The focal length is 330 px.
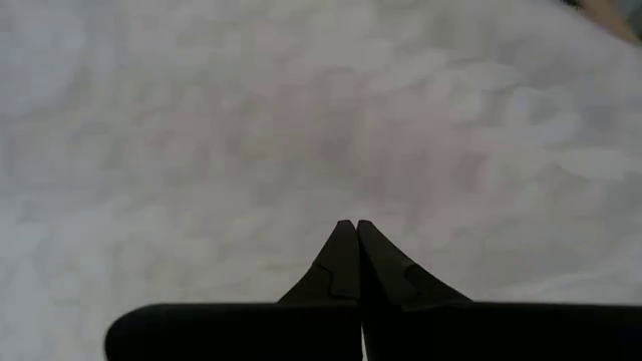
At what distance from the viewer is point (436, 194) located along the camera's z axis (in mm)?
129

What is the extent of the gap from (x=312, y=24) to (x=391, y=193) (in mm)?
71

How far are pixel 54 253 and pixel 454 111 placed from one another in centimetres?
16.5

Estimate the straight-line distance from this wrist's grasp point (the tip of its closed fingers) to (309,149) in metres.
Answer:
0.038

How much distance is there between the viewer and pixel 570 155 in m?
0.128

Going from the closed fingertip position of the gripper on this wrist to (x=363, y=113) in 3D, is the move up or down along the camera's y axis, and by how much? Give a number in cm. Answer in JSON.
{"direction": "up", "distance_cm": 4.5}

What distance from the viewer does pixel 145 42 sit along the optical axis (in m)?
0.120

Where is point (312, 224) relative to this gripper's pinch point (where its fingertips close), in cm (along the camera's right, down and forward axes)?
(-1.5, -0.2, 1.9)

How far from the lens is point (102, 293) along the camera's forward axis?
128 mm

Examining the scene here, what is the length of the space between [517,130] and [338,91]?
7.2 centimetres

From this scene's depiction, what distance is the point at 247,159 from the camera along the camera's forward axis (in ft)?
0.410

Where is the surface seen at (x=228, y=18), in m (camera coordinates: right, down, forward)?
(-0.035, -0.061, 0.121)

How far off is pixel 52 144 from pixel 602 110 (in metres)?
0.214

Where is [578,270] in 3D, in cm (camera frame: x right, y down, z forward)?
(10.5, 3.6, 13.3)

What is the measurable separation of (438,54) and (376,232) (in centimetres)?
7.6

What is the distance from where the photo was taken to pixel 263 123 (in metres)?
0.124

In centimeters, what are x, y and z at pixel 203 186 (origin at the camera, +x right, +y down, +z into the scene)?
(-4.6, 0.2, 12.5)

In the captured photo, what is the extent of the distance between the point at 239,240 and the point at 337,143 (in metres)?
0.054

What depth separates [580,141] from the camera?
12.8 centimetres

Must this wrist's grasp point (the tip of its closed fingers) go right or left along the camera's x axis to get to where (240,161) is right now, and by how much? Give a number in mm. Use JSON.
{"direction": "left", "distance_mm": 42}

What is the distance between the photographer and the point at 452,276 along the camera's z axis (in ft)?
0.436

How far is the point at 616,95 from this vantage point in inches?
5.03
